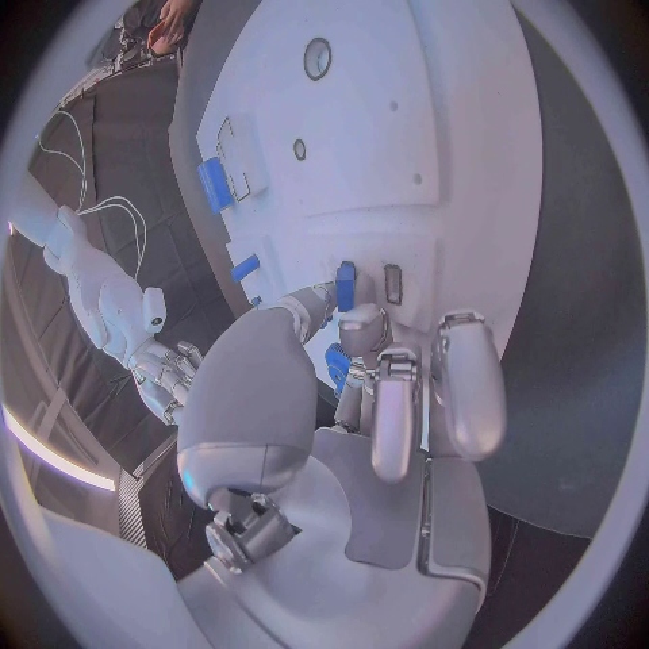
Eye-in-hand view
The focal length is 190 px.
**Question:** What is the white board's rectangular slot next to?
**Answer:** The rectangular slot is next to the upright blue block near the gripper's fingertips.

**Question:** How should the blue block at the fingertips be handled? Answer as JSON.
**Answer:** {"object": "blue block", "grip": "gentle pinch between thumb and fingertip", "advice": "keep it upright and move it slowly to avoid bumping the board"}

**Question:** Say whether the blue peg at x=345, y=285 is located less than 10 inches from the camera that shot this.
**Answer:** Yes

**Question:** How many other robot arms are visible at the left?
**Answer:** Just one.

**Question:** How far apart are the blue peg at x=345, y=285 and the surface at x=279, y=237 in real space, point to point? Use a full sentence.
**Answer:** The distance separating the blue peg at x=345, y=285 and the surface at x=279, y=237 is roughly 4.2 inches.

